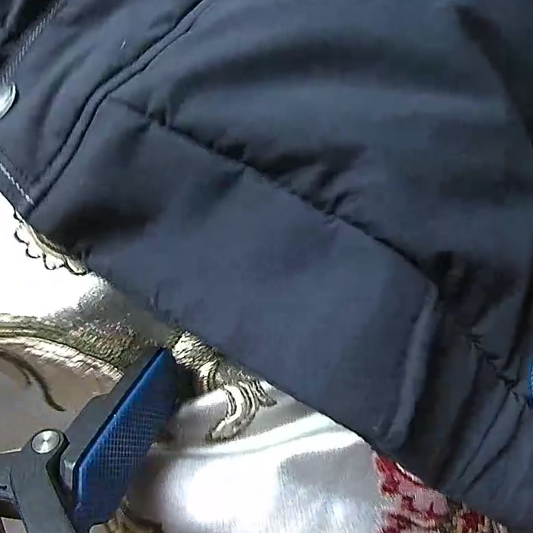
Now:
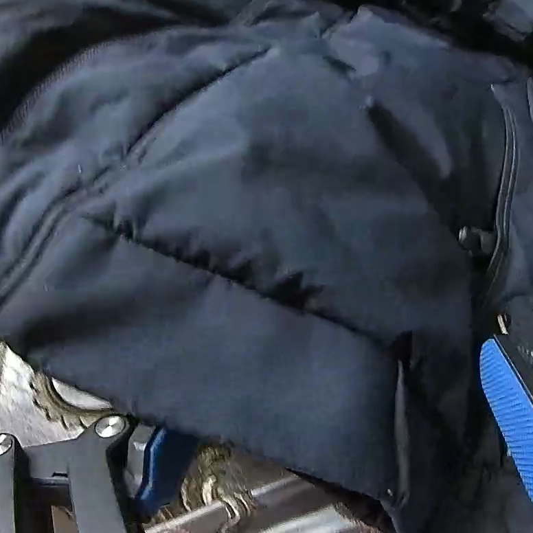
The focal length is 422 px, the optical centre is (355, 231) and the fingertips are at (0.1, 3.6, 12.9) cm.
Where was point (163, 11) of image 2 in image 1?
out of view
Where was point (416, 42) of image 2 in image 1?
out of view
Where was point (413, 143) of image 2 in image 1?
[495, 43]
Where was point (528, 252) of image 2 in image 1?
out of view
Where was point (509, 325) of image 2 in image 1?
out of view
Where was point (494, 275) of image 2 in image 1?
out of view
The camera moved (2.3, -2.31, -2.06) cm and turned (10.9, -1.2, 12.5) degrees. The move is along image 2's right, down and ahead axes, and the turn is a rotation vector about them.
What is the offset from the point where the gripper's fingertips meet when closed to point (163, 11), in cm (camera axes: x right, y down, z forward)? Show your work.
Same point in image 1: out of view, so can't triangulate
Depth: about 20.4 cm
Right of the camera: about -11.3 cm
Down from the camera: about -12.9 cm
From the fingertips = (right, down, depth) - fingertips = (-11.3, -12.9, 20.4) - (0.1, 3.6, 12.9) = (-11.4, -16.5, 7.5) cm
Between the fingers? no
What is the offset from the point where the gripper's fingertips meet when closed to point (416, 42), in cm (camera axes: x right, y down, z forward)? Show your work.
Same point in image 1: out of view, so can't triangulate
Depth: about 23.1 cm
Right of the camera: about 3.6 cm
Down from the camera: about -11.2 cm
From the fingertips = (right, down, depth) - fingertips = (3.6, -11.2, 23.1) - (0.1, 3.6, 12.9) = (3.5, -14.8, 10.2) cm
Between the fingers? no
